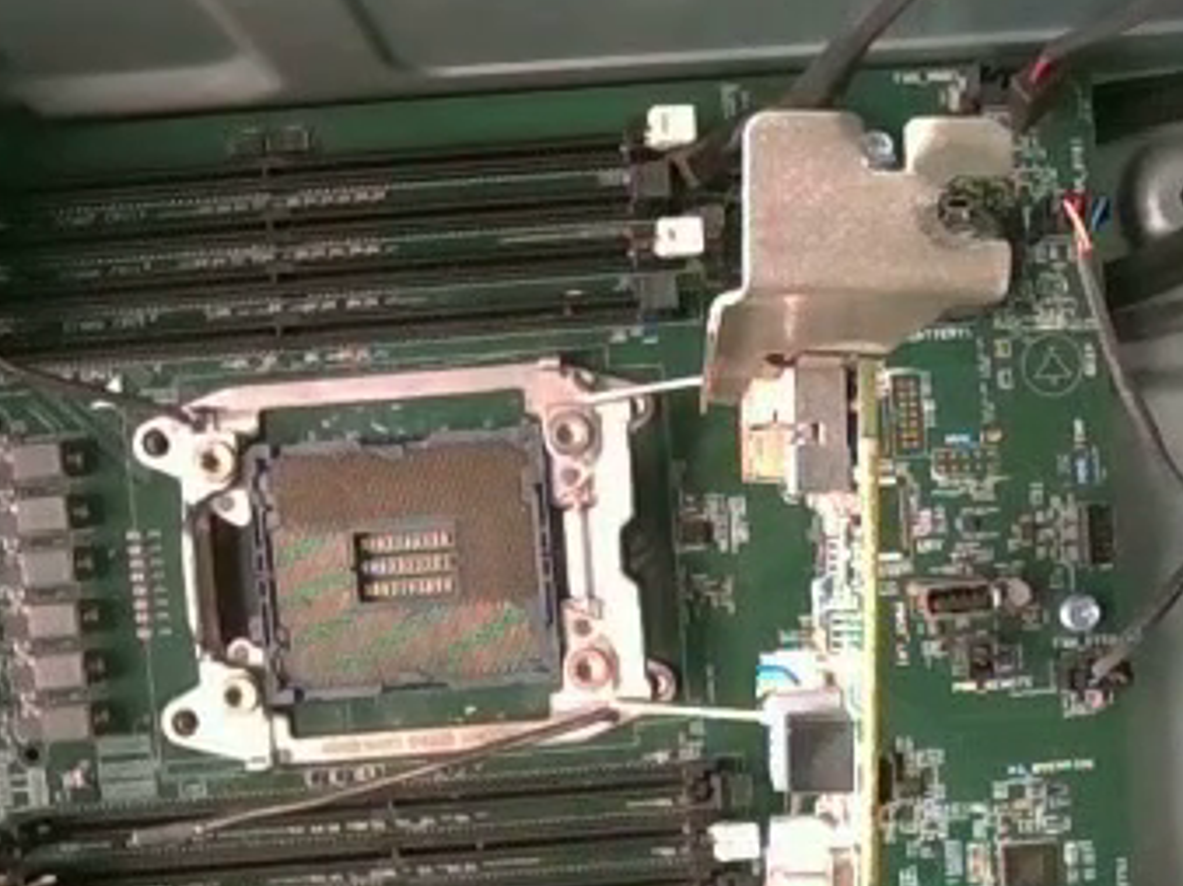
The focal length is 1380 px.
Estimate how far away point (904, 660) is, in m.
0.280
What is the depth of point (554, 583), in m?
0.274
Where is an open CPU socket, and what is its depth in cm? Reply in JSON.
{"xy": [400, 576], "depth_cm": 27.4}
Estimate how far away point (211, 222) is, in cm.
26.7
